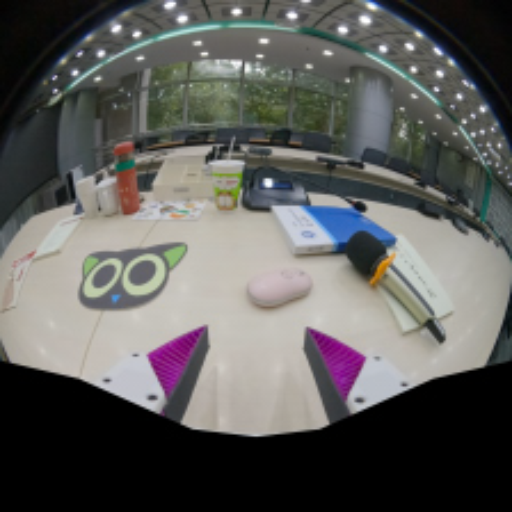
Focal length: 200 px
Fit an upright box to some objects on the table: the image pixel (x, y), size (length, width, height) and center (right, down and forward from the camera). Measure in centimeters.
1. pink computer mouse: [280, 286], [9.7, 4.4, 3.0], [3.5, 5.0, 29.1] cm

